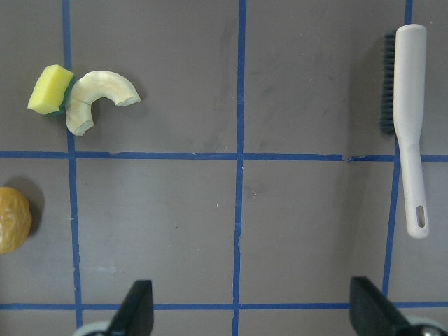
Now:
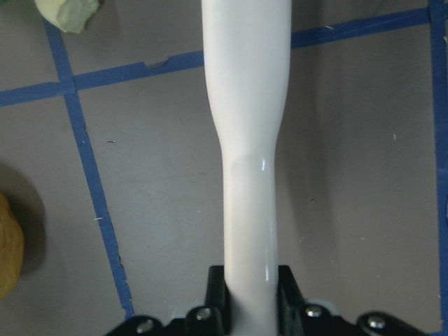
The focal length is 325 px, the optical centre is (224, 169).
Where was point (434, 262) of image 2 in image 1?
[231, 268]
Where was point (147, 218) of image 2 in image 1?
[96, 222]
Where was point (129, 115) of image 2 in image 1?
[97, 173]
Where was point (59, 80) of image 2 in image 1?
[68, 152]
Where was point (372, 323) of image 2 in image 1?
on the gripper
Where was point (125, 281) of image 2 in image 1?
[78, 253]
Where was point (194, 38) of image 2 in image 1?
[134, 146]
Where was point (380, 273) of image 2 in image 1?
[205, 269]
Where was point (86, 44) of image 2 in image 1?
[84, 139]
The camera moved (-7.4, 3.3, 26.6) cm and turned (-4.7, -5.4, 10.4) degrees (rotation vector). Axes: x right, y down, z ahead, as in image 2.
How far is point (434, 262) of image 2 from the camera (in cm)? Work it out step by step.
Match in image 1: (231, 268)
Lens distortion: small
Without the rotation = (231, 268) rotated by (4.7, 5.4, -10.4) degrees = (276, 235)
Parallax in x = 276 - 434 = -158 px
Pixels from centre = 276 - 224 = 52 px
Depth = (focal length · move right - pixels from centre · move ahead) / parallax = (325 · (-7.4) - 52 · 26.6) / (-158) = (-2405 - 1383.2) / (-158) = -3788.2 / (-158) = 24.0 cm
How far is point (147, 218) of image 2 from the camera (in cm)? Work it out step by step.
Match in image 1: (96, 222)
Lens distortion: small
Without the rotation = (96, 222) rotated by (4.7, 5.4, -10.4) degrees = (140, 212)
Parallax in x = 140 - 147 = -7 px, too small to triangulate
Depth ≈ 23.6 cm
